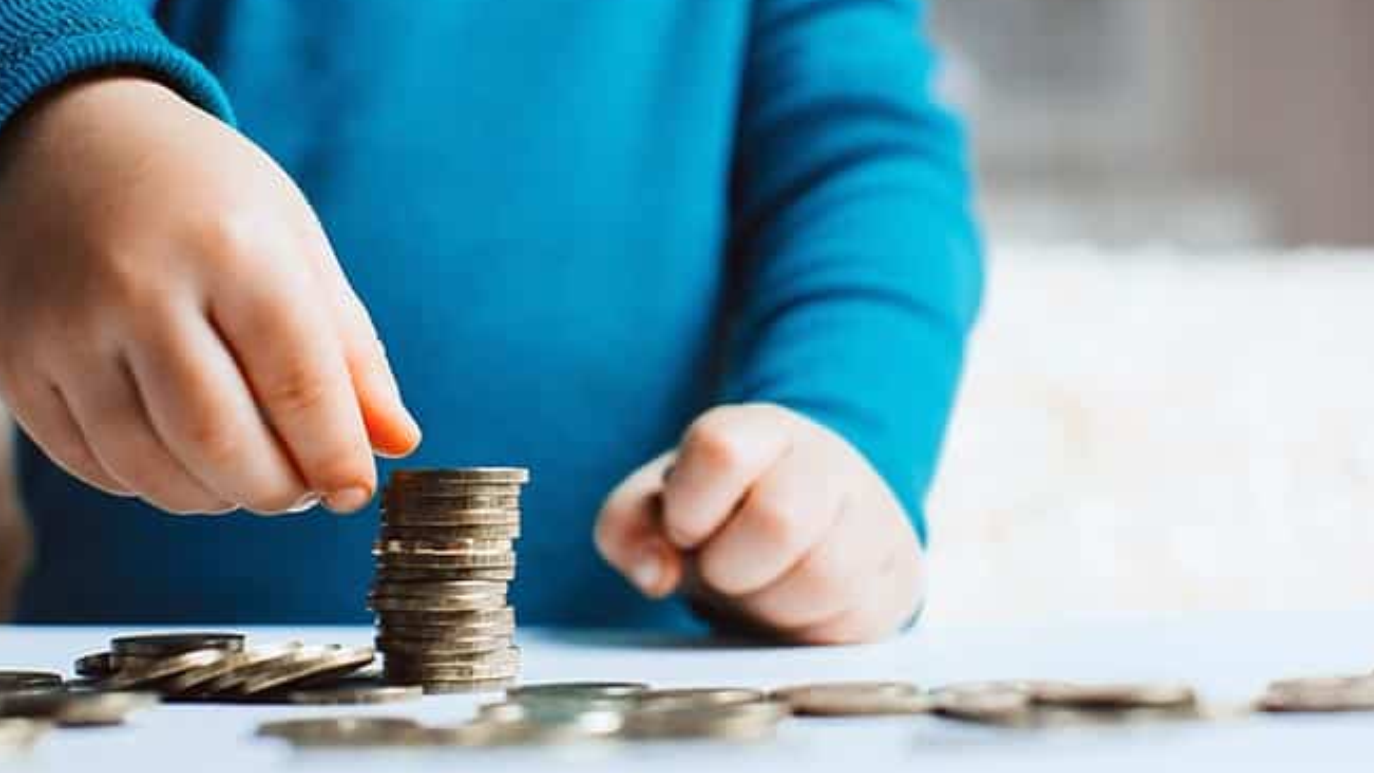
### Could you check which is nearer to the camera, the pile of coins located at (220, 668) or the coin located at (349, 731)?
The coin

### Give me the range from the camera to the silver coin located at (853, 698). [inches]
19.2 in

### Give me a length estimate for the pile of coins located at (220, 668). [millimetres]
49 mm

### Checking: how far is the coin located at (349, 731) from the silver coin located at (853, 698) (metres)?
0.084 m

